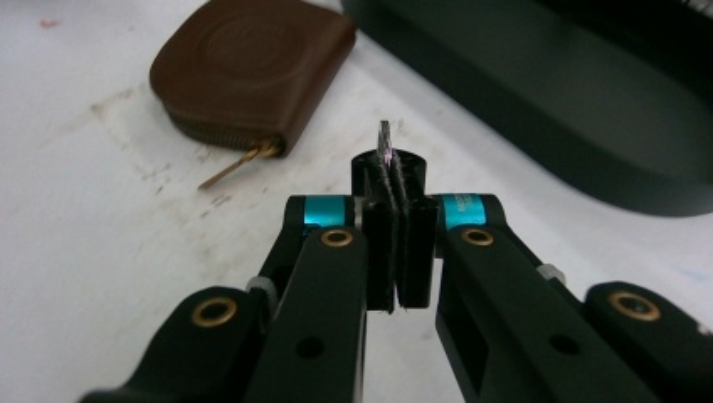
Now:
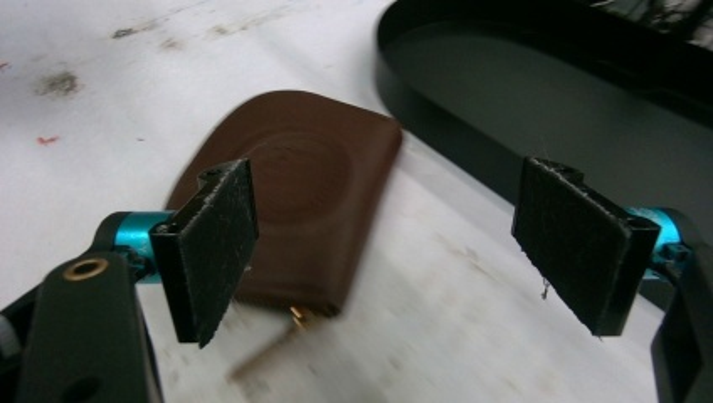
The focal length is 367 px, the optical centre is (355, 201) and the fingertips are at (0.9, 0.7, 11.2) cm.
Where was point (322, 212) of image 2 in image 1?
[277, 74]
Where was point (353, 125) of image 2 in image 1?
[310, 16]
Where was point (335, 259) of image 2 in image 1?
[286, 106]
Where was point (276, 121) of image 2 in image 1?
[245, 9]
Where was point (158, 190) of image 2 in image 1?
[146, 66]
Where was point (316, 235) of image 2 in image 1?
[271, 89]
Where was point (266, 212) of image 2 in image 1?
[232, 71]
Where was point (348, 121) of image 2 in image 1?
[306, 14]
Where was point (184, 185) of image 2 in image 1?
[166, 54]
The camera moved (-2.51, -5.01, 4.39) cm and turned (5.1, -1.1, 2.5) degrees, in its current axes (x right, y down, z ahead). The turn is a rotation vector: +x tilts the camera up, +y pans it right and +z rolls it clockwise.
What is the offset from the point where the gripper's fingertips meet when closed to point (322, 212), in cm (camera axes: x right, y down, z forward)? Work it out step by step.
In image 1: (277, 74)
Lens distortion: small
Without the rotation = (277, 74) rotated by (-5.1, 1.1, -2.5) degrees = (282, 113)
Shift in y = 113 - 212 = -99 px
Pixels from centre = 113 - 201 = -88 px
Depth = (focal length · move down - pixels from centre · move ahead) / shift = (367 · (-5.01) - (-88) · 4.39) / (-99) = (-1838.67 - (-386.32)) / (-99) = -1452.35 / (-99) = 14.7 cm
Right of the camera = (x - centre x) · depth / focal length = (322 - 355) · 14.7 / 367 = -1.3 cm
Down from the camera = (y - centre y) · depth / focal length = (212 - 201) · 14.7 / 367 = 0.4 cm
Offset = (right, down, depth) - fingertips = (-1.3, 0.4, 14.7) - (0.9, 0.7, 11.2) = (-2.2, -0.3, 3.5) cm
Between the fingers? no
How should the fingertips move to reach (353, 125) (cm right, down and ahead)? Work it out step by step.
In image 1: (310, 16)
Lens distortion: small
Without the rotation = (310, 16) rotated by (-5.1, 1.1, -2.5) degrees = (312, 58)
Shift in y = 58 - 125 = -67 px
Pixels from centre = 58 - 201 = -143 px
Depth = (focal length · move down - pixels from centre · move ahead) / shift = (367 · (-5.01) - (-143) · 4.39) / (-67) = (-1838.67 - (-627.77)) / (-67) = -1210.9 / (-67) = 18.1 cm
Right of the camera = (x - centre x) · depth / focal length = (353 - 355) · 18.1 / 367 = -0.1 cm
Down from the camera = (y - centre y) · depth / focal length = (125 - 201) · 18.1 / 367 = -3.7 cm
Offset = (right, down, depth) - fingertips = (-0.1, -3.7, 18.1) - (0.9, 0.7, 11.2) = (-1.0, -4.4, 6.9) cm
Between the fingers? no
